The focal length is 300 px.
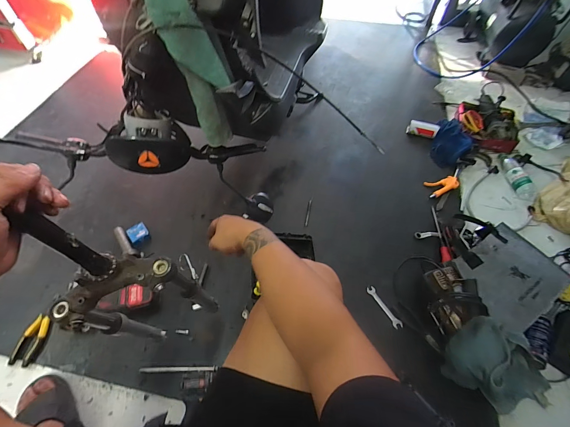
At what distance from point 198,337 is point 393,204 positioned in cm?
83.2

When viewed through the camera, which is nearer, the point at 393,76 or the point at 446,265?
the point at 446,265

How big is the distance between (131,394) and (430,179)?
1254 millimetres

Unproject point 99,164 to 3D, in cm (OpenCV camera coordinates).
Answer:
(-75.2, -20.0, 120.0)

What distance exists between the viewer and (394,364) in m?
0.882

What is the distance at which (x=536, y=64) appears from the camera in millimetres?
1526

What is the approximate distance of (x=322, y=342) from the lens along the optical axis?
347 mm

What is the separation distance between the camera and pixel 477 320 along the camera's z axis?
0.774m

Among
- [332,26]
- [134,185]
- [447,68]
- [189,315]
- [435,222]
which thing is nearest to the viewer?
[189,315]

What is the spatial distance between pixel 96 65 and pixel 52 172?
0.733 metres

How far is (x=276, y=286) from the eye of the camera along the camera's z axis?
416 mm

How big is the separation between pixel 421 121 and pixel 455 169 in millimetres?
267

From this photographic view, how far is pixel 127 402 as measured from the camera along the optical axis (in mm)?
793

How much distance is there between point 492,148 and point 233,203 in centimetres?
110.3

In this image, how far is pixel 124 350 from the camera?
0.850 metres

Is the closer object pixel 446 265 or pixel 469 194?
pixel 446 265

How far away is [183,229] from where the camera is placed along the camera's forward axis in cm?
108.4

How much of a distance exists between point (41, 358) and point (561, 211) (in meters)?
1.707

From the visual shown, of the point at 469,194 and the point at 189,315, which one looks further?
the point at 469,194

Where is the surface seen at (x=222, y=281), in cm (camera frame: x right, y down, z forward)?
(-20.6, 22.4, 97.6)

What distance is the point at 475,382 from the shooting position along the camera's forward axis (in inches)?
31.92

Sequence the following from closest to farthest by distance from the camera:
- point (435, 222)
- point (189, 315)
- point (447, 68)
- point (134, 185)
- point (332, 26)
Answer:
point (189, 315), point (435, 222), point (134, 185), point (447, 68), point (332, 26)

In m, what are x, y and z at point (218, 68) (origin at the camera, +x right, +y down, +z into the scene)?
(-0.159, -0.349, 0.711)
